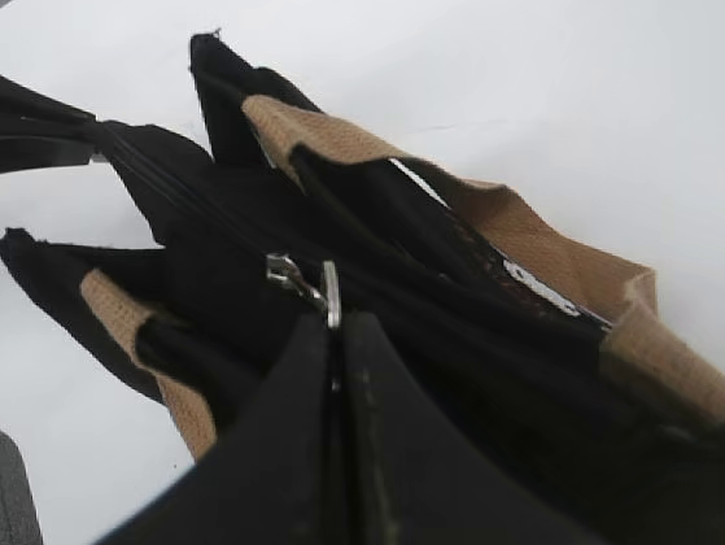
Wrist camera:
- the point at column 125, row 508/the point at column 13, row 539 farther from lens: The point at column 13, row 539
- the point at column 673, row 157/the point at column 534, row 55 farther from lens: The point at column 534, row 55
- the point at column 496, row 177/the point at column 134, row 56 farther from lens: The point at column 134, row 56
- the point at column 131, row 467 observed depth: 35.9 centimetres
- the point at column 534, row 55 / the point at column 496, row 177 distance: 8.2 centimetres
